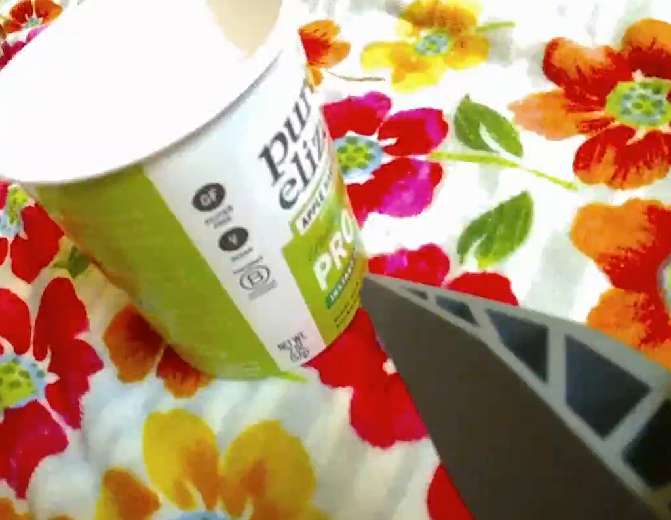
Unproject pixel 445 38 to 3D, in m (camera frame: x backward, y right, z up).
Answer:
(-0.257, 0.047, 0.085)

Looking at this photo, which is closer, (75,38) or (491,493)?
(491,493)

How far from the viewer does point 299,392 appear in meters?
0.180

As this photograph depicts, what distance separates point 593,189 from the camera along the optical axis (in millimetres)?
195

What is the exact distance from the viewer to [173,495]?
168mm

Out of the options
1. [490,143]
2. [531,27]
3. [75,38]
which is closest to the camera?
[75,38]

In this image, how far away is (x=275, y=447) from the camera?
0.171m

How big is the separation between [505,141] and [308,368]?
0.097 metres

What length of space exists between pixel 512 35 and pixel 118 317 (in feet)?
0.573

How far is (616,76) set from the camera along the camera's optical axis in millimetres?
218

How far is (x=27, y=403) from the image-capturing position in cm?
19.5

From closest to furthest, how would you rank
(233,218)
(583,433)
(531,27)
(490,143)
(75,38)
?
1. (583,433)
2. (233,218)
3. (75,38)
4. (490,143)
5. (531,27)

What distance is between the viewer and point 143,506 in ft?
0.549

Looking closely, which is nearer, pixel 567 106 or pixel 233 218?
pixel 233 218

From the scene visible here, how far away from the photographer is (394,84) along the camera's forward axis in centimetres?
25.0

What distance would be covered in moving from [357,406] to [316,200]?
5.5 centimetres

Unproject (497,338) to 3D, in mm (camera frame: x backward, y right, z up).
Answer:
(-91, 21, -10)

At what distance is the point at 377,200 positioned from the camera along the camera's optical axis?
216mm

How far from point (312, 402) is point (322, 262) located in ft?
0.129

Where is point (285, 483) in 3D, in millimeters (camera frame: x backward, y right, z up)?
(-165, -11, -54)

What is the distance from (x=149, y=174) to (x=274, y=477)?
0.087 metres

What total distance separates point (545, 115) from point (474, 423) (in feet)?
0.494

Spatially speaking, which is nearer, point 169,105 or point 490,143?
point 169,105
